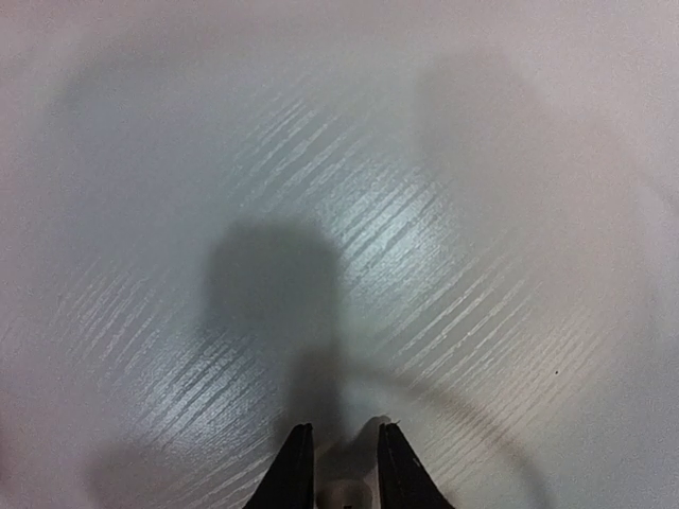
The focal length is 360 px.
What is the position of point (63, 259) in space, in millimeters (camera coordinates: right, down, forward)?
(-94, 2, 98)

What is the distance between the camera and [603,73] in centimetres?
10.6

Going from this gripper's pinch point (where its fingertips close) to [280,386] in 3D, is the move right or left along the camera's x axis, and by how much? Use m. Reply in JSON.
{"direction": "left", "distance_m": 0.019}

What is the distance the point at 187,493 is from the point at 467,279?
115 mm

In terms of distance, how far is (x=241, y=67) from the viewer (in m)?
0.102

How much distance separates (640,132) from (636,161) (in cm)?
1.5

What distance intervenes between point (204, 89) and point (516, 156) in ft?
0.332

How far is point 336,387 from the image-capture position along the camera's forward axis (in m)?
0.099

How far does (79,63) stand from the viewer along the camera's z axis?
101 mm

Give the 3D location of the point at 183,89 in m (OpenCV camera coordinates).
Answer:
(-0.051, -0.053, 0.101)

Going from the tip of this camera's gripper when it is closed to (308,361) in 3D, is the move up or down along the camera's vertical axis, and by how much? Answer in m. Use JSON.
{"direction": "up", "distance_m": 0.022}

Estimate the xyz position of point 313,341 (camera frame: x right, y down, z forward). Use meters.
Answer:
(-0.008, 0.025, 0.099)

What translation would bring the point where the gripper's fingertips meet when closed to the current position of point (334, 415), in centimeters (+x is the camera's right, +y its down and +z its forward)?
(-0.3, -0.6, 0.5)

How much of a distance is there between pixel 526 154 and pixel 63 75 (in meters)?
0.172

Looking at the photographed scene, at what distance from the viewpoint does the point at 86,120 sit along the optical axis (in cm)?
10.0

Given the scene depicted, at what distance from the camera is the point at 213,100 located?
101mm

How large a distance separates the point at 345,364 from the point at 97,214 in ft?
0.300

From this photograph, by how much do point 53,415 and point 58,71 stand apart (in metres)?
0.132

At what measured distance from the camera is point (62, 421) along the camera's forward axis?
95mm

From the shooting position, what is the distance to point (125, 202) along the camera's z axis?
99 millimetres

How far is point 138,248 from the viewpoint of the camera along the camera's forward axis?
0.324 feet

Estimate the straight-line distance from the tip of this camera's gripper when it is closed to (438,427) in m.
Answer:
0.029
